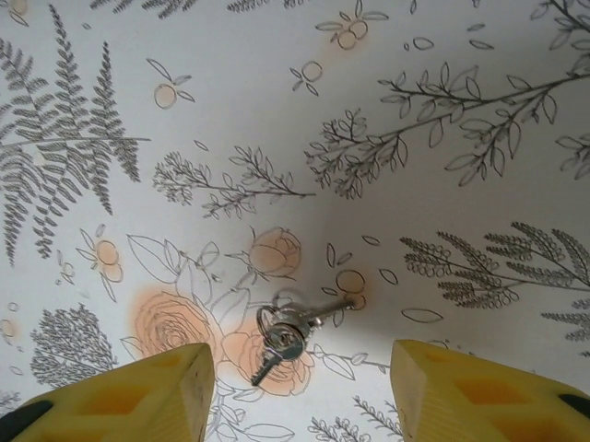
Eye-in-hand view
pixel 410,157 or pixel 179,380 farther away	pixel 410,157
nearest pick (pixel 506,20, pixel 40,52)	pixel 506,20
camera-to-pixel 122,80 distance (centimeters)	12.6
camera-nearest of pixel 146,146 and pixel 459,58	pixel 459,58
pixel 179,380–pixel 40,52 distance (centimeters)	13.8
